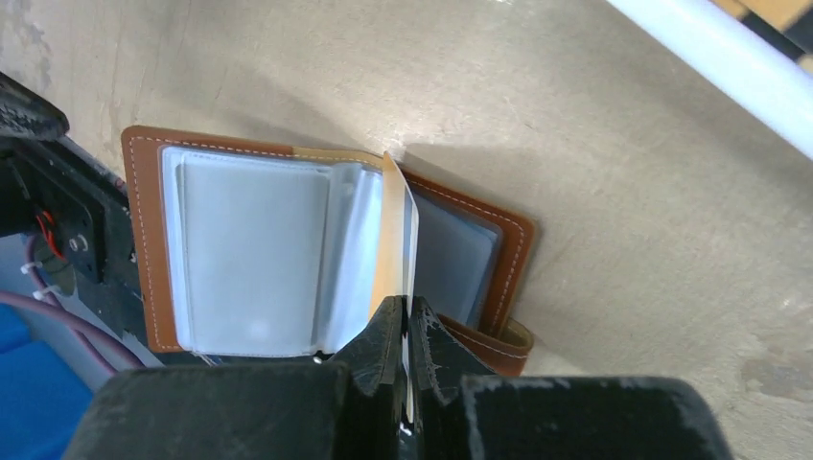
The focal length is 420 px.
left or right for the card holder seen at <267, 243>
Pretty sure it's left.
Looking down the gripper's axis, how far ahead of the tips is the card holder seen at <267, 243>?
About 28 mm along the axis.
